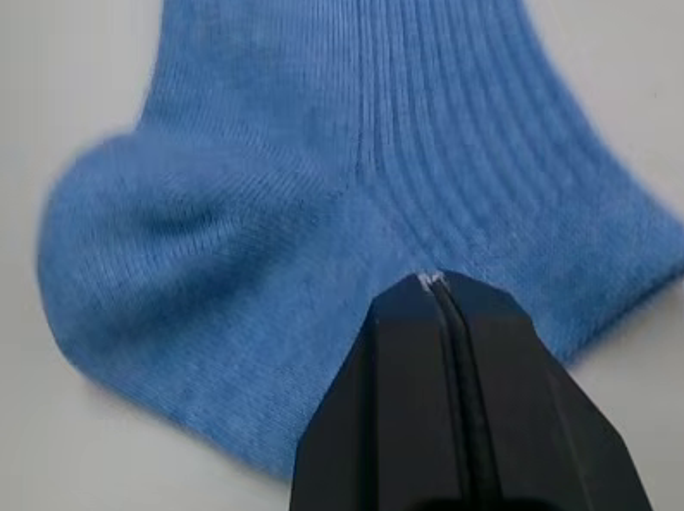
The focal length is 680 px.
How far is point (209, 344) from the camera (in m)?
0.107
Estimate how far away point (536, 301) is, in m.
0.106
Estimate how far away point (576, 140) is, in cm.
12.0
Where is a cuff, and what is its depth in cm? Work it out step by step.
Position in the image: (586, 245)
Opposite edges: (551, 207), (626, 314)
Size in the image = sqrt((626 - 551)^2 + (314 - 207)^2) = 131 px
Actual size: about 2.1 cm
Distance = focal length * actual size / size in the image = 680 * 2.1 / 131 = 10.9 cm
